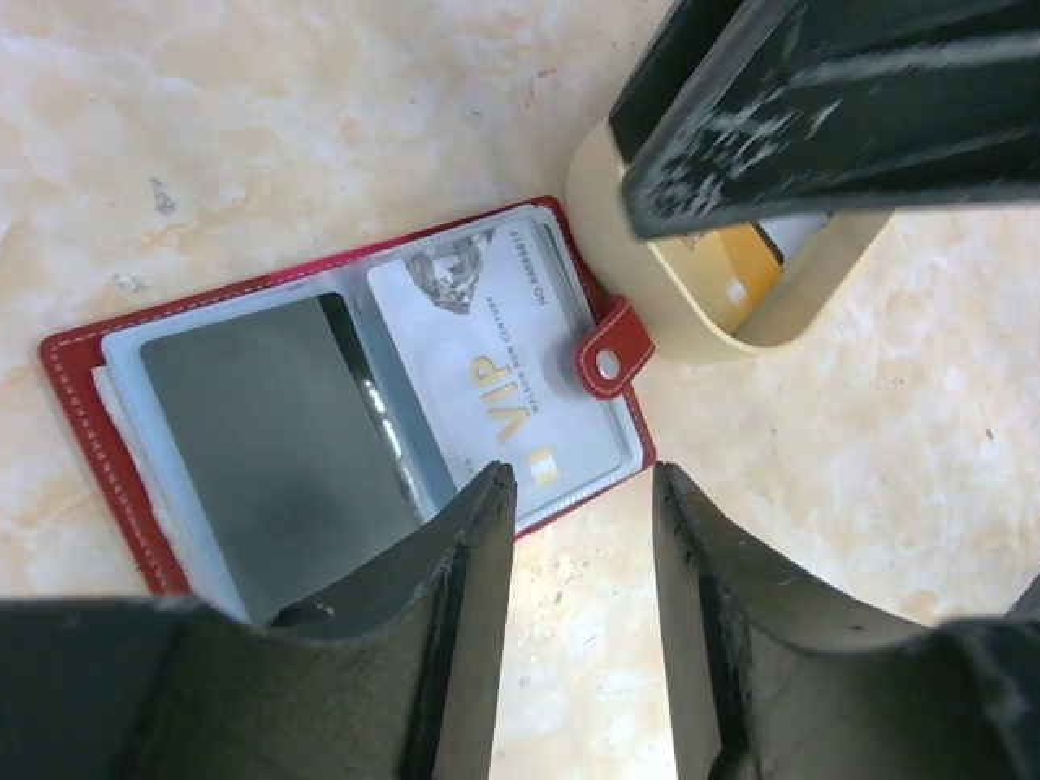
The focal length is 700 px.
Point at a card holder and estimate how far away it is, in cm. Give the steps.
Location: (199, 381)
Endpoints: (103, 493), (643, 338)
Size in the image = √((643 - 103)² + (493 - 338)²) = 562 px
Real size ≈ 15.9 cm
Distance = focal length · real size / size in the image = 700 · 15.9 / 562 = 19.8 cm
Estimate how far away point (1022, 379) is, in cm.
39.7
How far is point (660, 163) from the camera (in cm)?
11.5
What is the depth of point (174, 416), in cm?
17.6
